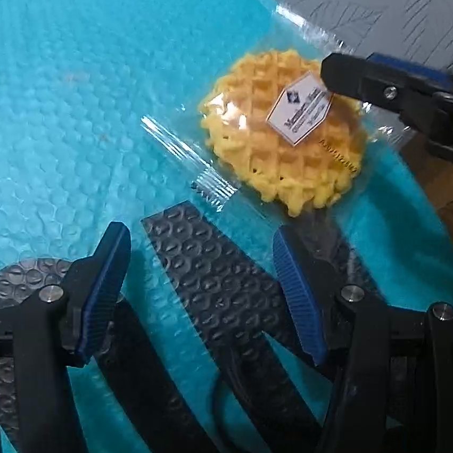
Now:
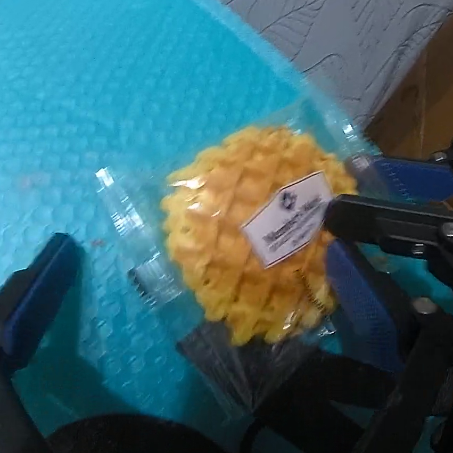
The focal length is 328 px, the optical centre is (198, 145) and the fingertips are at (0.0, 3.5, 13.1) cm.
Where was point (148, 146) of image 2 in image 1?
[170, 71]
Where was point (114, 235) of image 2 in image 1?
[123, 122]
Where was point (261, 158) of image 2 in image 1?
[263, 73]
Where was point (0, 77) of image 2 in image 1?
[72, 8]
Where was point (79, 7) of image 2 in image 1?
out of view
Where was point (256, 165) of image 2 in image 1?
[261, 77]
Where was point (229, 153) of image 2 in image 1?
[238, 75]
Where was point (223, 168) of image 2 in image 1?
[238, 86]
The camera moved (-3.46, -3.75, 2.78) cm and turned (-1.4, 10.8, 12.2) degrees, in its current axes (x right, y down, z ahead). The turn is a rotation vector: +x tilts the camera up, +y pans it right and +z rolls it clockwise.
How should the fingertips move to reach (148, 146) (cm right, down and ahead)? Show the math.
In image 1: (170, 71)
Lens distortion: small
Without the rotation = (170, 71) rotated by (1.4, -10.8, -12.2) degrees = (89, 74)
Disparity in y = 74 - 146 = -72 px
Pixels from centre = 74 - 145 = -71 px
Depth = (focal length * move down - pixels from centre * move ahead) / disparity = (328 * (-3.75) - (-71) * 2.78) / (-72) = (-1230 - (-197.38)) / (-72) = -1032.62 / (-72) = 14.3 cm
Right of the camera = (x - centre x) * depth / focal length = (148 - 198) * 14.3 / 328 = -2.2 cm
Down from the camera = (y - centre y) * depth / focal length = (146 - 145) * 14.3 / 328 = 0.0 cm
Offset = (right, down, depth) - fingertips = (-2.2, 0.0, 14.3) - (0.0, 3.5, 13.1) = (-2.2, -3.5, 1.2) cm
Between the fingers? no
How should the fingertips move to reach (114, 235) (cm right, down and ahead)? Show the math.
In image 1: (123, 122)
Lens distortion: small
Without the rotation = (123, 122) rotated by (1.4, -10.8, -12.2) degrees = (50, 137)
Disparity in y = 137 - 235 = -98 px
Pixels from centre = 137 - 145 = -8 px
Depth = (focal length * move down - pixels from centre * move ahead) / disparity = (328 * (-3.75) - (-8) * 2.78) / (-98) = (-1230 - (-22.24)) / (-98) = -1207.76 / (-98) = 12.3 cm
Right of the camera ~ -3.3 cm
Down from the camera ~ 3.5 cm
Offset = (right, down, depth) - fingertips = (-3.3, 3.5, 12.3) - (0.0, 3.5, 13.1) = (-3.3, 0.0, -0.8) cm
Between the fingers? maybe
